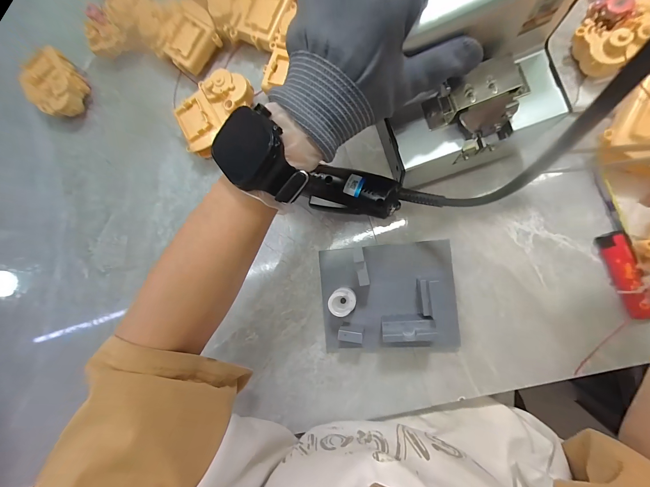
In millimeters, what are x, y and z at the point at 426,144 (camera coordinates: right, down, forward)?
(82, -81, 223)

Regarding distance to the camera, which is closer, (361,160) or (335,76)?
(335,76)

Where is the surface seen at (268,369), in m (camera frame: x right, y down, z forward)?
(-0.066, 0.148, 0.323)

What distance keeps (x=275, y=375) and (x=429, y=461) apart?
6.85 inches

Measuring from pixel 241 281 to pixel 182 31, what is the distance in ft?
1.095

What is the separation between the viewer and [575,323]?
266 mm

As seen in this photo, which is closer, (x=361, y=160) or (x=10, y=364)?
(x=361, y=160)

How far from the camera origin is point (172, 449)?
160 mm

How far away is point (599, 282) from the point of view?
0.262 meters

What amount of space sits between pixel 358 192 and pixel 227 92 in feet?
0.646

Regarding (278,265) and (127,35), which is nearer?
(278,265)

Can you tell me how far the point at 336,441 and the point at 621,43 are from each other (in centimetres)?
42.7

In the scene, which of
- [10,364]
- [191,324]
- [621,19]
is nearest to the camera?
[191,324]

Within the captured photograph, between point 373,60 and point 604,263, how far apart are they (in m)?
0.286

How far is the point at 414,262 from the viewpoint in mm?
290

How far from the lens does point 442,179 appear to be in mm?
296

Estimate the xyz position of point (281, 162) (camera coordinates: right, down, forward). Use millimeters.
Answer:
(-25, -47, 160)

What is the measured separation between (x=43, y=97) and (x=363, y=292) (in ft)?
1.619

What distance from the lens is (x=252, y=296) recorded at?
1.085 ft

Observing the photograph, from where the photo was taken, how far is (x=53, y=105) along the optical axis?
36.9 centimetres

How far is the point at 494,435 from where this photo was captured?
0.908ft

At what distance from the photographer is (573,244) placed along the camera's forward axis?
267 mm

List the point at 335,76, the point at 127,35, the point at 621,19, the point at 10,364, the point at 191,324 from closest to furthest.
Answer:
the point at 335,76 < the point at 191,324 < the point at 621,19 < the point at 127,35 < the point at 10,364
